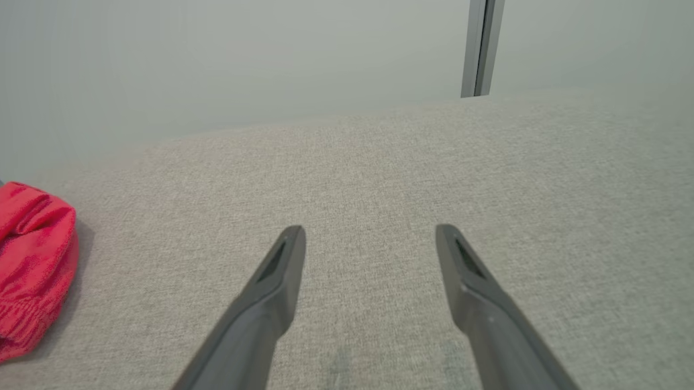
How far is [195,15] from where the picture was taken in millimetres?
557

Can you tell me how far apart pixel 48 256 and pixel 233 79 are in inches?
19.35

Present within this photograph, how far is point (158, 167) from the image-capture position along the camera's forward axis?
0.317m

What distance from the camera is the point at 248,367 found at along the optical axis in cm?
6.6

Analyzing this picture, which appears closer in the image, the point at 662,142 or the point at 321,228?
the point at 321,228

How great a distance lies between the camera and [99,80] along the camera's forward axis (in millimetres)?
604

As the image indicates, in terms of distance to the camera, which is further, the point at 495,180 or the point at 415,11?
the point at 415,11

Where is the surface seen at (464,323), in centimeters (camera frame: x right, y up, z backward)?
(2.9, -3.2, -7.7)

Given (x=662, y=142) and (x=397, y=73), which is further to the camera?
(x=397, y=73)

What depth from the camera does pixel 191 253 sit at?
208 millimetres

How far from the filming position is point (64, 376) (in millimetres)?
156

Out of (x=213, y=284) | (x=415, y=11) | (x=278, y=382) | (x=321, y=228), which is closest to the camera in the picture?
(x=278, y=382)

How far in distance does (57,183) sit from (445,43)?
598mm

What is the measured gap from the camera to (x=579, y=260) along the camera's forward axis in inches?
6.30

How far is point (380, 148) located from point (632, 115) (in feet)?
0.810

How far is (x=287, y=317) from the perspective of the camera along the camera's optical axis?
83mm

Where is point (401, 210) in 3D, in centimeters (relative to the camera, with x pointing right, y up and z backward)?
(3.5, -1.0, -21.1)

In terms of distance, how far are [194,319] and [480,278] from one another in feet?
0.489

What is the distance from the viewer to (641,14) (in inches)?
22.77

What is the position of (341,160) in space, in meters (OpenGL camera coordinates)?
(-0.003, 0.028, -0.274)

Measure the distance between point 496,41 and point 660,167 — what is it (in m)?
0.491

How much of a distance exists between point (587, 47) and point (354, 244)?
719 mm

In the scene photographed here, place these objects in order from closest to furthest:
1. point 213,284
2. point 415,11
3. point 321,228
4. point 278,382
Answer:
point 278,382
point 213,284
point 321,228
point 415,11
